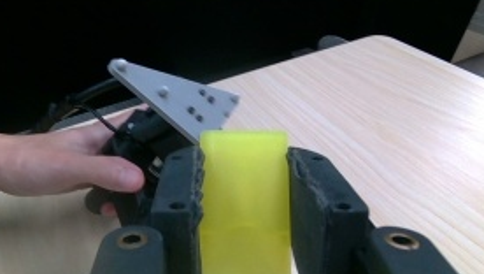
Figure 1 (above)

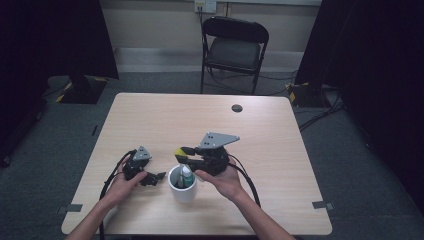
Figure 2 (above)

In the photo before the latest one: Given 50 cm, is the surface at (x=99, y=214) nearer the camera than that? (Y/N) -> Y
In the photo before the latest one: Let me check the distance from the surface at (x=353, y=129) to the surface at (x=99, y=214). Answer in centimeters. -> approx. 27.9 cm
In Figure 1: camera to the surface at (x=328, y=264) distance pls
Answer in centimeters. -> approx. 7.6 cm
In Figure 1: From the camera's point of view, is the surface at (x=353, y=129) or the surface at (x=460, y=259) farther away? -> the surface at (x=353, y=129)
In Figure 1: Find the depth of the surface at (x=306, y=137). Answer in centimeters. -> approx. 41.9 cm
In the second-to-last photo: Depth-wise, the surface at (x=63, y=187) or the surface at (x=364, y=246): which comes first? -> the surface at (x=364, y=246)
